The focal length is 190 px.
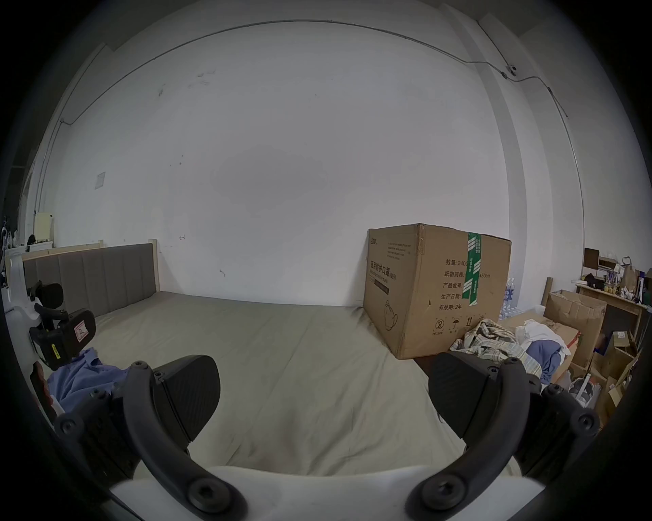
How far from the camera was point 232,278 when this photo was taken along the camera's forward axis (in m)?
1.157

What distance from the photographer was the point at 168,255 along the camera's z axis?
1.106 m

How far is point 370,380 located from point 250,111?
1643 mm

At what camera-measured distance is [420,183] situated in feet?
3.762

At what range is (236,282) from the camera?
1.161 m

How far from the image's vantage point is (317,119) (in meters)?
1.057

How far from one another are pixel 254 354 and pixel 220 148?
1270 millimetres

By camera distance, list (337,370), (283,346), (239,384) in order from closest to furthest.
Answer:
1. (239,384)
2. (337,370)
3. (283,346)

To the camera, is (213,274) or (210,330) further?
(213,274)

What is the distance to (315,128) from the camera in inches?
41.96

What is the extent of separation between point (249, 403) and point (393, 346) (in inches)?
22.03

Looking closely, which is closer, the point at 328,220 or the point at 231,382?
the point at 231,382

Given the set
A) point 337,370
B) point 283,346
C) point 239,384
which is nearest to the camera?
point 239,384

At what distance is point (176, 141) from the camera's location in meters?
0.997

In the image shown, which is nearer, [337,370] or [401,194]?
[337,370]

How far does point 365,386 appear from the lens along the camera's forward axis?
1.593 ft

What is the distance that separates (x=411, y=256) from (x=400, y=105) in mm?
1244

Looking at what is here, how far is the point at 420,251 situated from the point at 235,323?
33.22 inches

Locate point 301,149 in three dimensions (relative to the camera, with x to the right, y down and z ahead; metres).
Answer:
(-0.154, -0.702, 1.082)

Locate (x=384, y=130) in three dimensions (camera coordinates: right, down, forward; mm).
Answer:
(401, -891, 1086)

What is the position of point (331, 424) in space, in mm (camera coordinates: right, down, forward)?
(12, 382, 344)

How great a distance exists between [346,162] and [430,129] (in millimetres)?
754

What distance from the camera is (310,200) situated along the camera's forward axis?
3.703 feet
